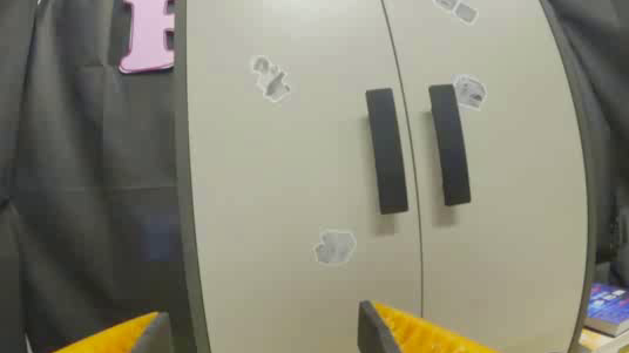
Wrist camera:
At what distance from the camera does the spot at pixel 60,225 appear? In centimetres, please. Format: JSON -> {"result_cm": 86.5}
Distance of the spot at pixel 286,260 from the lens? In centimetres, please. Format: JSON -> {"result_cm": 41.6}
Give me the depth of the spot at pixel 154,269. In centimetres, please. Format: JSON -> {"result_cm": 93.7}
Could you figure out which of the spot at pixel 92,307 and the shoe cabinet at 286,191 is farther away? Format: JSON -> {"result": "spot at pixel 92,307"}
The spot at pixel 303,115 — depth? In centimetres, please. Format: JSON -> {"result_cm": 41.8}
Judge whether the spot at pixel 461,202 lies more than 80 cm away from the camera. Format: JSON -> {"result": false}
